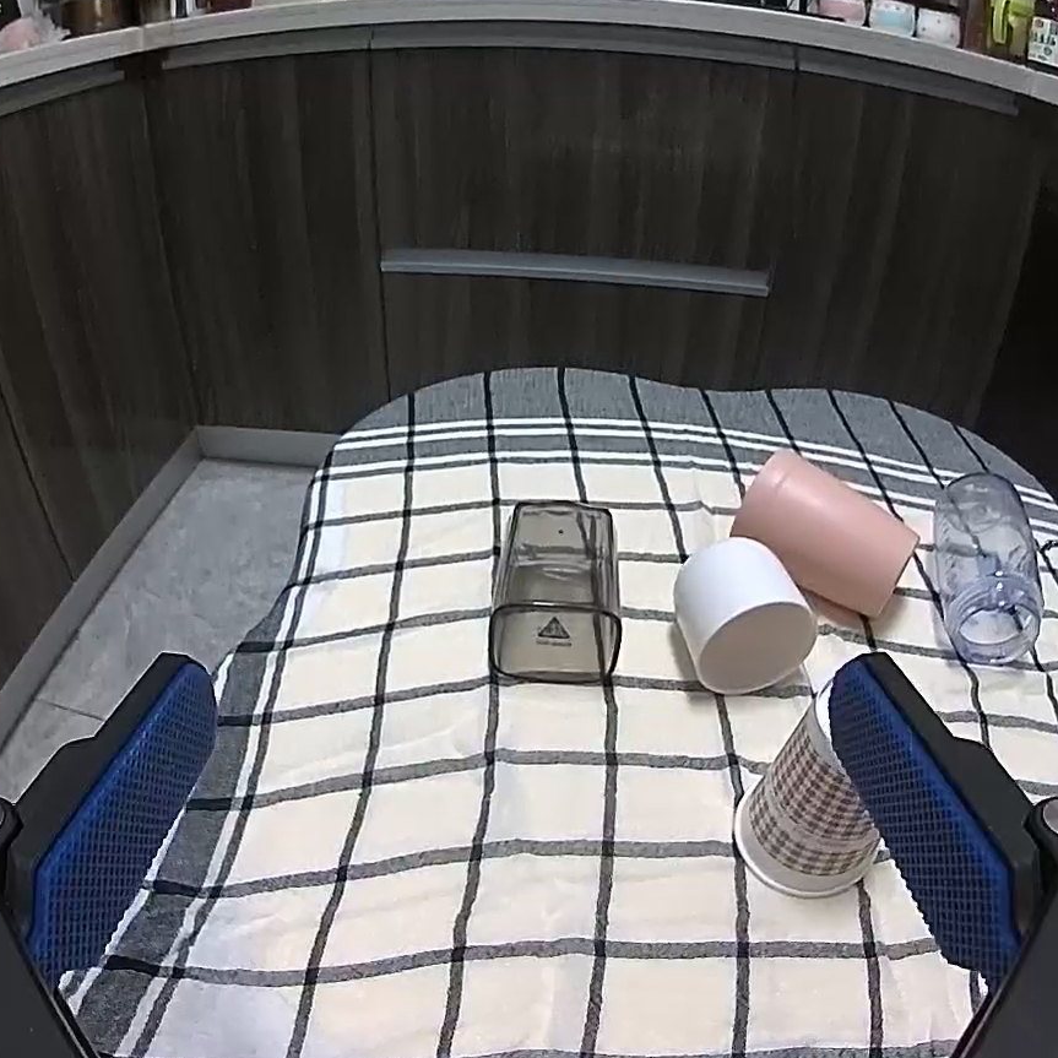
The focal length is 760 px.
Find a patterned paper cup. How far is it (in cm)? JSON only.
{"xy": [807, 835], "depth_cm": 26.6}
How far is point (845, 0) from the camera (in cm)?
106.2
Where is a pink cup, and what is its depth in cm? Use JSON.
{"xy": [840, 542], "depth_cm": 41.4}
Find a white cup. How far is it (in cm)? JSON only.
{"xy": [745, 619], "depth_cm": 35.5}
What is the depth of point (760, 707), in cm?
37.6
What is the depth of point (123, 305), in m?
1.04
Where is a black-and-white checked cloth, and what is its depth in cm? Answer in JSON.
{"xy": [445, 918], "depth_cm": 27.4}
